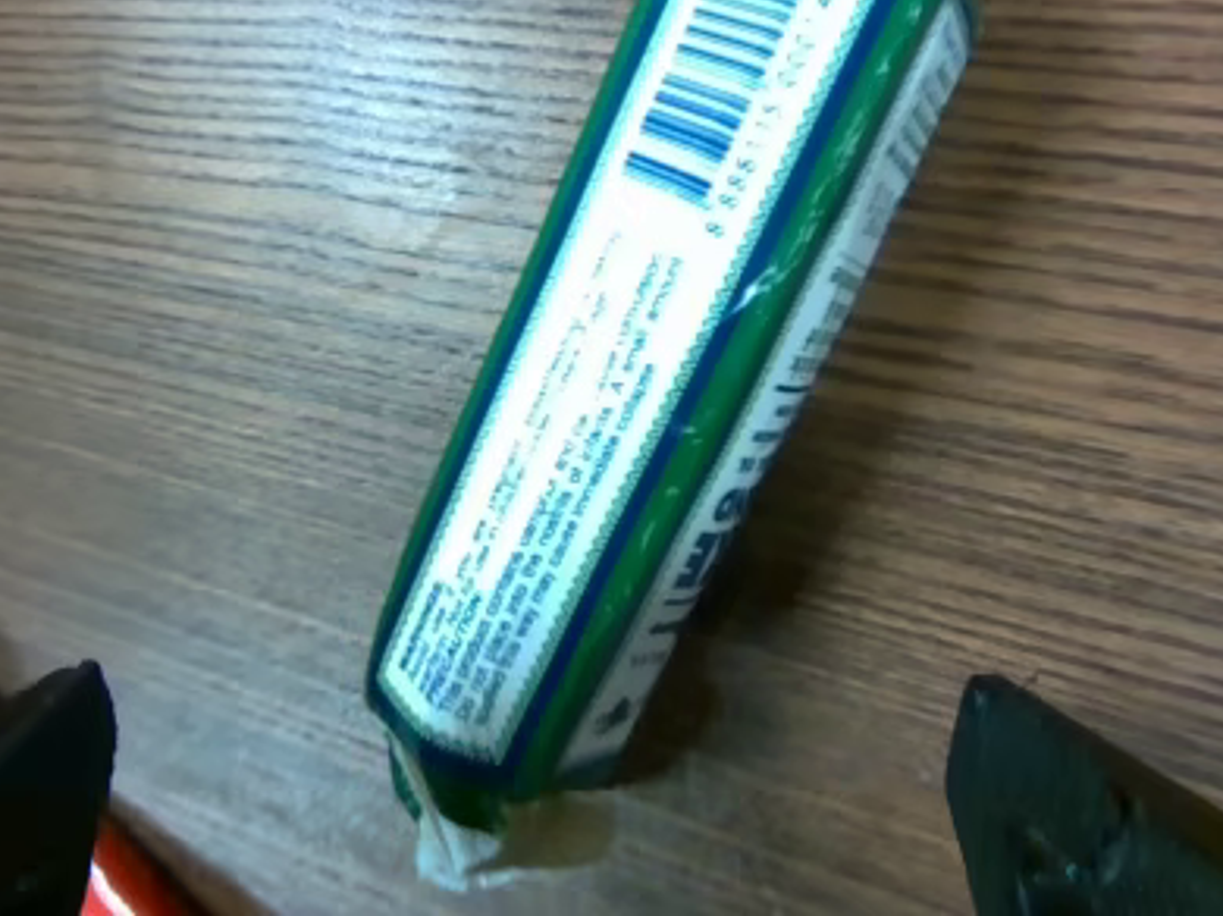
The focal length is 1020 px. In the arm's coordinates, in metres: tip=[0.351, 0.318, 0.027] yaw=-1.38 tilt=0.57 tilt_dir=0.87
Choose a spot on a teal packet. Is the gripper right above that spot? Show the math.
Teal packet: at (794, 48)
Spot straight below the gripper: (542, 709)
Error right in the image ≈ 0.024 m
Error up in the image ≈ 0.061 m
Image right, in the arm's axes = (cos(yaw), sin(yaw)) = (cos(-1.38), sin(-1.38)) = (0.190, -0.982)
Image up, in the arm's axes = (-sin(yaw), cos(yaw)) = (0.982, 0.190)
Move = error right × image right + error up × image up = 0.024 × (0.190, -0.982) + 0.061 × (0.982, 0.190) = (0.064, -0.012) m
New position = tip + move = (0.351, 0.318) + (0.064, -0.012) = (0.415, 0.306) m
Length of the move = √(0.064² + (-0.012)²) = 0.065 m
Lined up (within 0.02 m)? 0.065 ≥ 0.02, so no
